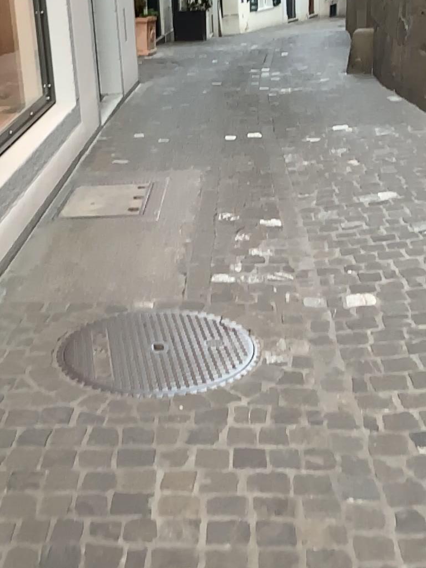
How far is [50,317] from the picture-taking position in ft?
11.5

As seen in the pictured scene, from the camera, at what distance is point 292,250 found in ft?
13.6

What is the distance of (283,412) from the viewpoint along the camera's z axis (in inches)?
110

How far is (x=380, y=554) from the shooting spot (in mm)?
2184

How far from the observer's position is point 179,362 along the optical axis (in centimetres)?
313

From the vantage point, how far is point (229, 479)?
248cm

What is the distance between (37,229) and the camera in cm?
453

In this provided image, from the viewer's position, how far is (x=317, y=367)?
3.08 meters

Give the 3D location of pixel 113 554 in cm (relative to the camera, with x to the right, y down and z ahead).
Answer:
(-25, 66, 220)

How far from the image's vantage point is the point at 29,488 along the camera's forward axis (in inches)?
96.5
